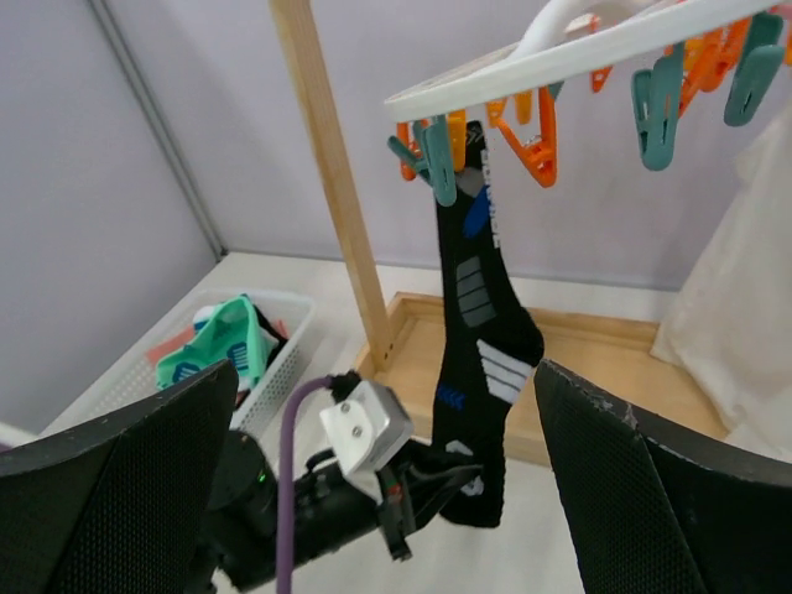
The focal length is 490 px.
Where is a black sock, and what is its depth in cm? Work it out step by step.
Pixel: (493, 339)
Opposite edges: (446, 323), (535, 325)
Size in the image = √((535 - 446)² + (325 - 323)²) = 89 px
True size ≈ 7.4 cm
Distance = focal length × true size / size in the image = 490 × 7.4 / 89 = 40.7 cm
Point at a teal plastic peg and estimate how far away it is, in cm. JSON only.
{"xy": [670, 74], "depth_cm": 24.7}
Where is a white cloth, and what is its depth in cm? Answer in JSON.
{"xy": [727, 327], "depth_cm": 57.2}
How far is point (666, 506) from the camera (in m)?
0.08
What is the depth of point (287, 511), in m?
0.30
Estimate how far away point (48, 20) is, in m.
0.81
